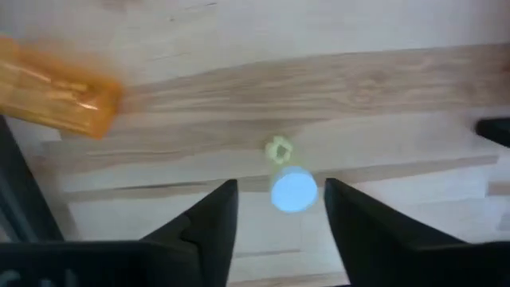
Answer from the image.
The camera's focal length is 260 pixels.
> How broad is the large white cap?
2.5 cm
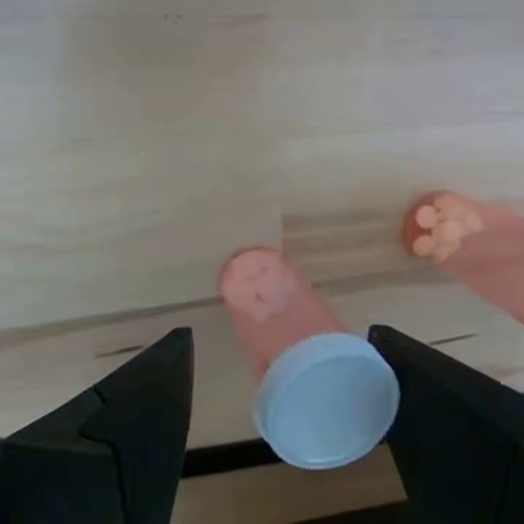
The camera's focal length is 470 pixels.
> How broad is the white cap @ (x=325, y=409)?
2.5 cm
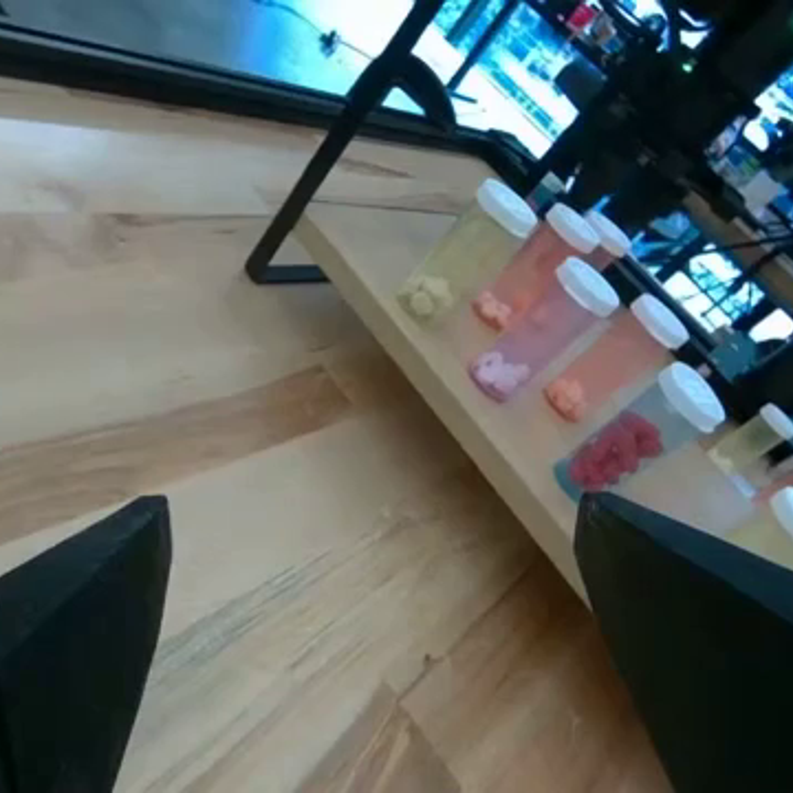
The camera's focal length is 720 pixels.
> How broad is the pink bottle @ (x=578, y=305)?
2.2 cm
